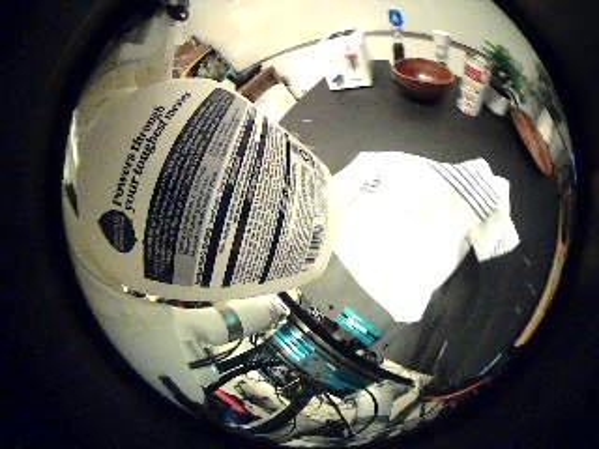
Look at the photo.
[request] Is the spot at pixel (328,275) nearer the camera than the spot at pixel (240,81), or is it the reverse? Answer in a sentence.
[reply] Comparing the spot at pixel (328,275) and the spot at pixel (240,81), the smaller distance from the camera belongs to the spot at pixel (328,275).
[request] Please determine how far apart the spot at pixel (281,66) and the spot at pixel (416,105) are. Answer in a sentence.
[reply] The real-world distance between the spot at pixel (281,66) and the spot at pixel (416,105) is approximately 45.0 inches.
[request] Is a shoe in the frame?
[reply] No
[request] For this image, determine the depth of the dark tabletop at (375,122). Answer in a sentence. It may not be in the frame, in which case answer none.
[reply] The dark tabletop at (375,122) lies at roughly 13.6 inches from the camera.
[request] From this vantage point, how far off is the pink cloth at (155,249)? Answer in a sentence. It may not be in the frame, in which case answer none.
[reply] none
